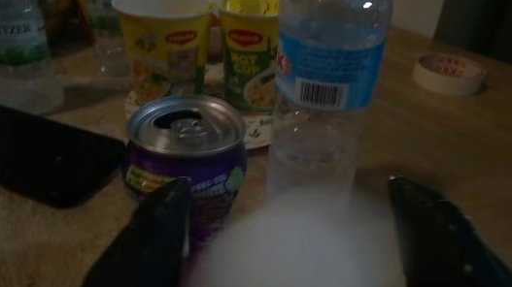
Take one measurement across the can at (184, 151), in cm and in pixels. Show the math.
Physical size ~ 6.2 cm
Opposite edges: (142, 107), (233, 203)
Size in pixels = sqrt((233 - 142)**2 + (203 - 107)**2) = 132 px
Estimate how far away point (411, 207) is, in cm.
9.4
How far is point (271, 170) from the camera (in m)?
0.271
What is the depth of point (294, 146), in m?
0.244
